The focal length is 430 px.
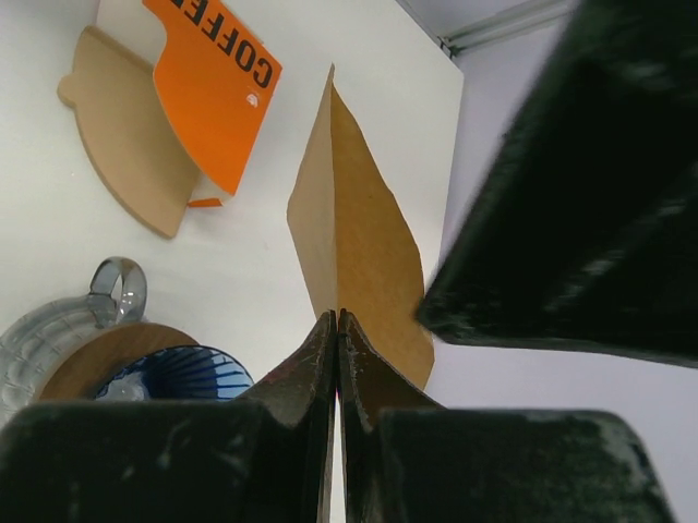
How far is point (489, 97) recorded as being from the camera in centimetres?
67.0

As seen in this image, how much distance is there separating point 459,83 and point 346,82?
27.7cm

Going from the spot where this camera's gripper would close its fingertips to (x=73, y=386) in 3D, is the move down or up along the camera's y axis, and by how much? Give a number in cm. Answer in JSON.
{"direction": "down", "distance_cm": 4.3}

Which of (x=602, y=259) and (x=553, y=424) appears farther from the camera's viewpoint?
(x=602, y=259)

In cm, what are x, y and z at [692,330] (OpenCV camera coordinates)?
(5.9, 1.1, 7.3)

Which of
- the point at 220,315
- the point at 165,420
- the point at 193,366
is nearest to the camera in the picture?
the point at 165,420

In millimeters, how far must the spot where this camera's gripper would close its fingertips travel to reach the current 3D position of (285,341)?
312

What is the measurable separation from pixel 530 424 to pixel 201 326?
1.238 feet

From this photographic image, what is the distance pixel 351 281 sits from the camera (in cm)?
14.3

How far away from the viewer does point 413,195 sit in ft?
1.997

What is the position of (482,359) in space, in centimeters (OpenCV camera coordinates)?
(18.6, 13.1, 59.3)

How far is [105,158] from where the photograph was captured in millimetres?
314

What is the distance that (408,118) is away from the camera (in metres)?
0.594

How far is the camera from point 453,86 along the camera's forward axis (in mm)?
679

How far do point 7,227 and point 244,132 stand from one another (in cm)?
17.5

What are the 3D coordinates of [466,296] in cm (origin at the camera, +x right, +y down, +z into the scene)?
(2.7, 0.7, 9.7)

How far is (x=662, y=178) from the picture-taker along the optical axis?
6.2cm

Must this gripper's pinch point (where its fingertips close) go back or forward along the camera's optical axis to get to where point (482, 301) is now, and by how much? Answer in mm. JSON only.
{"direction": "back", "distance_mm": 54}

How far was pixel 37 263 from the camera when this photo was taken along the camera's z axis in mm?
290

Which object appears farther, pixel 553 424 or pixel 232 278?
pixel 232 278

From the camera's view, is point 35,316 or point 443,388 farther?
point 443,388

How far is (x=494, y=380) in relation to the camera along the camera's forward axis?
0.575m

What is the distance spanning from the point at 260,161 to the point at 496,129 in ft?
1.327

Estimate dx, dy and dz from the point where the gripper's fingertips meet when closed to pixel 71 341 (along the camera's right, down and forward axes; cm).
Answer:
(-16.0, 2.5, 10.0)

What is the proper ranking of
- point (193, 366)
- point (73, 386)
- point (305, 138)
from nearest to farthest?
point (73, 386) < point (193, 366) < point (305, 138)

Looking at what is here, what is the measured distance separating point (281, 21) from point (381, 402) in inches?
17.95

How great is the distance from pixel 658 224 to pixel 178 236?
0.354 m
